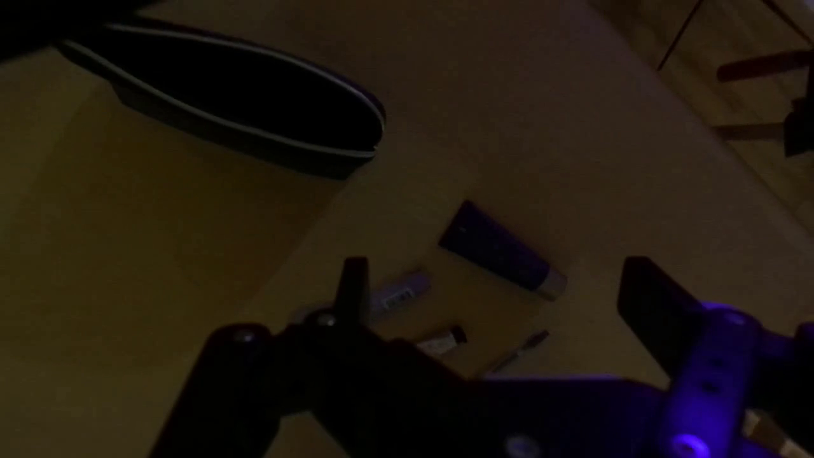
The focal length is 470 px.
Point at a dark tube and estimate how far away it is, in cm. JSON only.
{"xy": [493, 245], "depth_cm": 41.5}
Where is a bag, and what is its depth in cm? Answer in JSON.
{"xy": [223, 130], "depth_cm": 26.8}
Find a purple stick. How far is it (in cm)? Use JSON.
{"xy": [399, 296], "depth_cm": 41.1}
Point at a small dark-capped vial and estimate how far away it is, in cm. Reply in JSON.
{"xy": [442, 342], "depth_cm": 43.1}
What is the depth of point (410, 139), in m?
0.39
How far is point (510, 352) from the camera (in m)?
0.45
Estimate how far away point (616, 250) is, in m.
0.44
